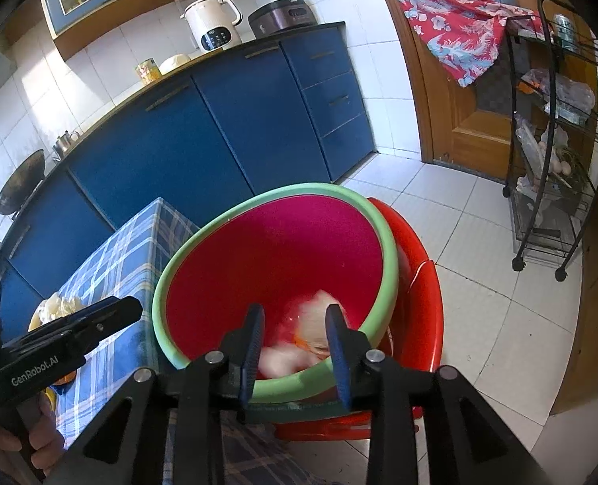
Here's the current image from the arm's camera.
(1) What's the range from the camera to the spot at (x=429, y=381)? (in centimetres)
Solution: 6.5 cm
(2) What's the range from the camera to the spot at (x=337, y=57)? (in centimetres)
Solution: 88.0 cm
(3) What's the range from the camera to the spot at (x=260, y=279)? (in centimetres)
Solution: 36.4 cm
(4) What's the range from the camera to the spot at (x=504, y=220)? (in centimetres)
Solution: 70.3 cm
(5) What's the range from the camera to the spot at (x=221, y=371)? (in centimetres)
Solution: 7.0 cm
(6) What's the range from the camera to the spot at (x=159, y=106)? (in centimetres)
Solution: 55.2 cm
